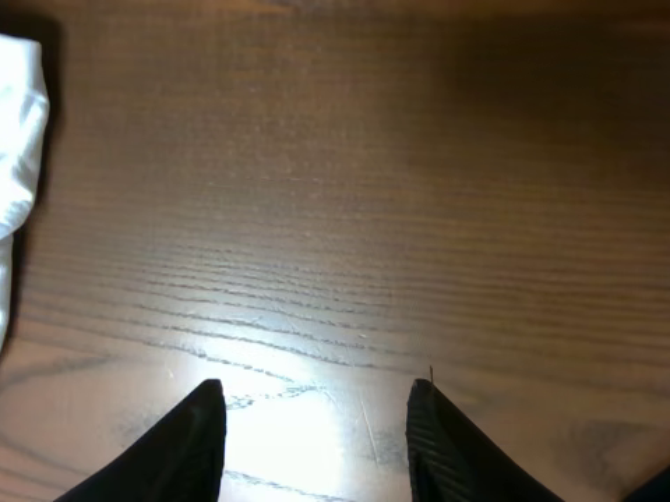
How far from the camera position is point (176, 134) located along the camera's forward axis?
21.7 centimetres

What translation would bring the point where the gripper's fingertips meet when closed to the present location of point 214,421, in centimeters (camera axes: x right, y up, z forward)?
(-1.9, 0.2, -1.1)

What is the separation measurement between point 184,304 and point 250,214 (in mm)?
59

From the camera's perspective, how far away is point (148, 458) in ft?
0.200

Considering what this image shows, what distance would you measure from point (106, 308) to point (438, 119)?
192mm

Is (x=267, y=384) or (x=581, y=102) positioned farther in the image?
(x=267, y=384)

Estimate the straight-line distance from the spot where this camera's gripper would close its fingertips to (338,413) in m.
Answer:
0.149

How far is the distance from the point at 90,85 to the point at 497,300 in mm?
224

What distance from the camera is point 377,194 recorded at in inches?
8.50

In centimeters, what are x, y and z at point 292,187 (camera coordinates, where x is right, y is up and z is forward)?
(-2.1, 3.1, 21.8)

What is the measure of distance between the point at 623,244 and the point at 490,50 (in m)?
0.108

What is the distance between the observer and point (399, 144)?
212 mm

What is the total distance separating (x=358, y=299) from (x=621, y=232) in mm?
126

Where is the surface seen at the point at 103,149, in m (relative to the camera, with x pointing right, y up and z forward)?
(-0.115, 0.050, 0.220)

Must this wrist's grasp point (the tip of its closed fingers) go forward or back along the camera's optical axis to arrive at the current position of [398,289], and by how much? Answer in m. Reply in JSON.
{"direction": "forward", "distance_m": 0.128}

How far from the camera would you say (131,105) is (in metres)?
0.215

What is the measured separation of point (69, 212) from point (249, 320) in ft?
0.354

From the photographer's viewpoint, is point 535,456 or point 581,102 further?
point 535,456

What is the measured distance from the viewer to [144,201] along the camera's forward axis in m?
0.223

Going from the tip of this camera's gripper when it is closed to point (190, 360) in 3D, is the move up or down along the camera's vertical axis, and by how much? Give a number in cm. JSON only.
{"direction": "down", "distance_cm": 2.3}

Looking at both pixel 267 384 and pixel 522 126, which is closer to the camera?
pixel 522 126

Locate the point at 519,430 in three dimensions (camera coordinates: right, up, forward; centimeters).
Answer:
(9.3, -9.0, 23.0)

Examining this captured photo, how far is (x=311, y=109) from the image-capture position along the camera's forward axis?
0.693 feet

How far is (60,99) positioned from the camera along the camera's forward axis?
0.217 meters

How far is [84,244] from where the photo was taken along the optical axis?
0.749 feet
